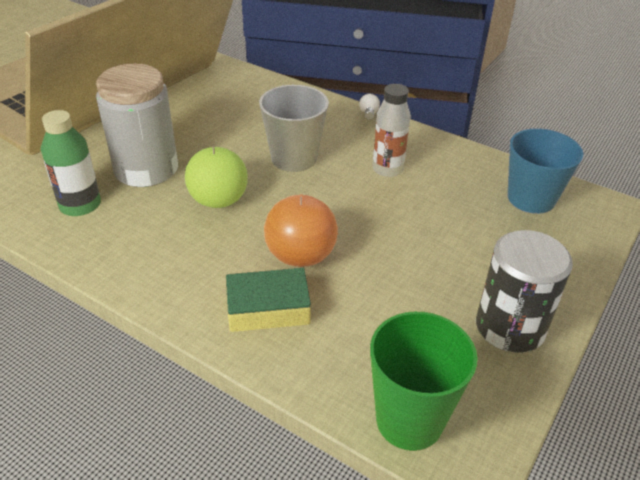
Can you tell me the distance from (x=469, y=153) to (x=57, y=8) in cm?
85.0

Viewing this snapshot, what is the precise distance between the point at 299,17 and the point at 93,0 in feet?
4.877

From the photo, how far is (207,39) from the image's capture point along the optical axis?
3.483ft

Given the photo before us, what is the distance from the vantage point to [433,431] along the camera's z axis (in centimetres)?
58.6

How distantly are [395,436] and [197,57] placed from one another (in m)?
0.721

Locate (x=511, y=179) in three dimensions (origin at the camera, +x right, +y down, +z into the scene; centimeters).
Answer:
(24.3, -7.7, 85.6)

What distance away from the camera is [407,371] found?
63.6 cm

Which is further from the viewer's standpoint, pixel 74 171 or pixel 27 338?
pixel 27 338

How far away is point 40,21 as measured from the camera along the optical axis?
124.8 cm

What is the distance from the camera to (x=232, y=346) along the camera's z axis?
69.5cm

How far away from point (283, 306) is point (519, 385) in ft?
0.813

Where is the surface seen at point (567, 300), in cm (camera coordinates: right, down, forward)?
(27.6, 6.8, 75.4)

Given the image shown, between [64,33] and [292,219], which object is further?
[64,33]

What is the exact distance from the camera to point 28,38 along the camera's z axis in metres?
0.756

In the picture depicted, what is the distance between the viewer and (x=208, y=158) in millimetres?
818

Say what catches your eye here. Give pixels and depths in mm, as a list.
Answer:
- cup [536,180]: 821 mm
- jar [137,124]: 818 mm

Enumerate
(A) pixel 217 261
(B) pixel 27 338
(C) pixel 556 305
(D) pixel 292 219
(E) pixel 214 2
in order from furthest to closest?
(B) pixel 27 338
(E) pixel 214 2
(A) pixel 217 261
(D) pixel 292 219
(C) pixel 556 305

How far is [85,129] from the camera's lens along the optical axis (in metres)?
0.986
